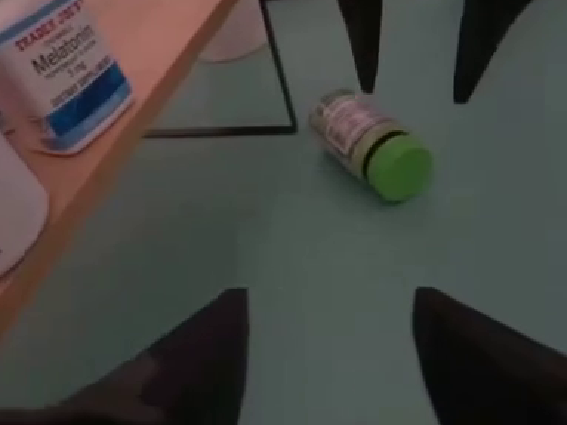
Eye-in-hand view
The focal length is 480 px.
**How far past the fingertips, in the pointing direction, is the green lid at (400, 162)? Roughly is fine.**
Approximately 23cm

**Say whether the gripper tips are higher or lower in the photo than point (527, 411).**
Higher

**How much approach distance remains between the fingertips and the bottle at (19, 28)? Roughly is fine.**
Approximately 9cm

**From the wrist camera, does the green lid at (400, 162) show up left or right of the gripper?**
Right

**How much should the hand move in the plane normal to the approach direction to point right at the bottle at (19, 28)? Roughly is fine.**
Left: 11cm and up: 6cm

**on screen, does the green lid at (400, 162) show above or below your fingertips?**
Above

